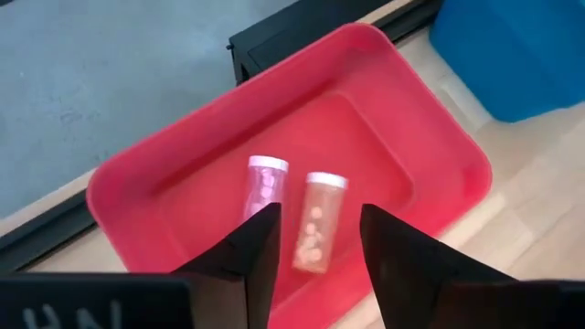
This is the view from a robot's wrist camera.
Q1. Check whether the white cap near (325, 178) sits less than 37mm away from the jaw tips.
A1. no

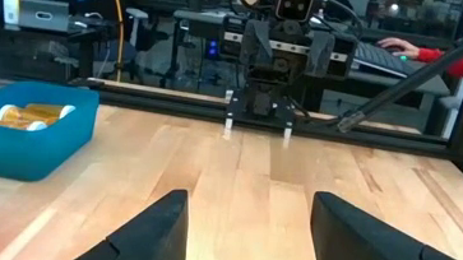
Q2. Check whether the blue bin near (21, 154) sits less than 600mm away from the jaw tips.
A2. yes

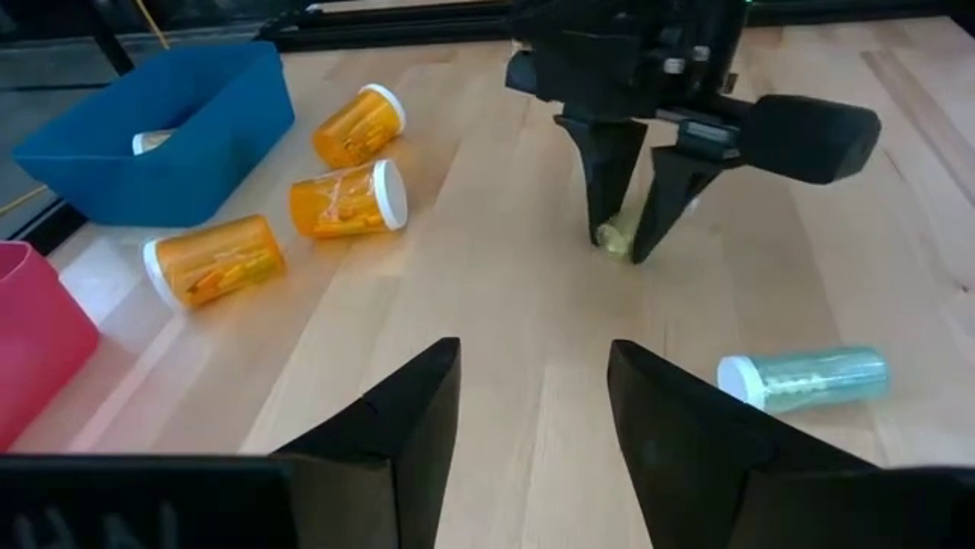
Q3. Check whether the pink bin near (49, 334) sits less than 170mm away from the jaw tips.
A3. no

